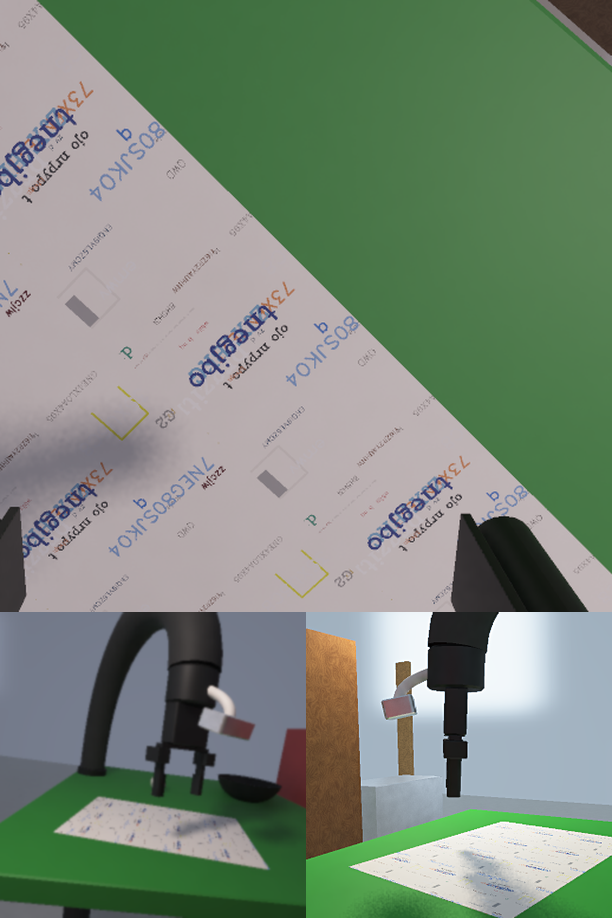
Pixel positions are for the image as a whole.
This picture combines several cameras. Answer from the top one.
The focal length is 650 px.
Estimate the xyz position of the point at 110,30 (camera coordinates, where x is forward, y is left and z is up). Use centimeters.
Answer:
(15.0, 4.6, 6.5)

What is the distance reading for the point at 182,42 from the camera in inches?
6.00

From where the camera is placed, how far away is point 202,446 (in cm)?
17.4

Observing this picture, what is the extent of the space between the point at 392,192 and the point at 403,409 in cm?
5.8

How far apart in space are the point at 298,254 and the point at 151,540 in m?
0.089

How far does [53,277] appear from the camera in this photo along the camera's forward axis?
0.160 metres

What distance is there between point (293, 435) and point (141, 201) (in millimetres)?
73

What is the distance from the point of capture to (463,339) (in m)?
0.176

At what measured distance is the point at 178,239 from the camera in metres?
0.162

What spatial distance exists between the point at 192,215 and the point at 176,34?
43mm

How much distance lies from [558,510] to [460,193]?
95 millimetres

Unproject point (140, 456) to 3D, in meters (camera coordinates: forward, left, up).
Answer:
(0.172, 0.044, -0.041)

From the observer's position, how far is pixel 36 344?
16.3 cm

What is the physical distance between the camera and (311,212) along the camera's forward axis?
0.164m

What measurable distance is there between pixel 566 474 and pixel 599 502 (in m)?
0.014

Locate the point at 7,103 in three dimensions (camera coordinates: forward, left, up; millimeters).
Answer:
(151, 71, 48)

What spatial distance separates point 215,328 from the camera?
0.549ft

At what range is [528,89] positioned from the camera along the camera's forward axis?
0.164m
